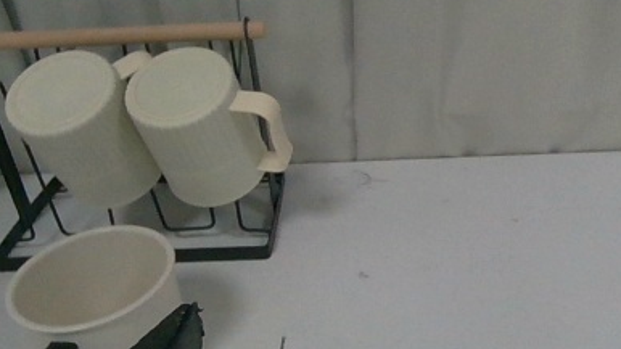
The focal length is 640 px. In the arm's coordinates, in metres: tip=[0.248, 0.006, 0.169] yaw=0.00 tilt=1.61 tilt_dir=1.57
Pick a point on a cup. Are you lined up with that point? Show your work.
Cup: pixel (95, 291)
Going straight down, the gripper lands: below the picture
Offset right in the picture ~ -0.209 m
Offset up in the picture ~ 0.260 m
Picture right, in the arm's axes = (cos(yaw), sin(yaw)) = (cos(0.00), sin(0.00)) = (1.000, 0.000)
Picture up, in the arm's axes = (-sin(yaw), cos(yaw)) = (0.000, 1.000)
Move = offset right * picture right + offset up * picture up = -0.209 * (1.000, 0.000) + 0.260 * (0.000, 1.000) = (-0.209, 0.260) m
New position = tip + move = (0.248, 0.006) + (-0.209, 0.260) = (0.039, 0.266) m
Length of the move = sqrt((-0.209)**2 + 0.260**2) = 0.334 m
Lined up (within 0.02 m)? 0.334 >= 0.02, so no
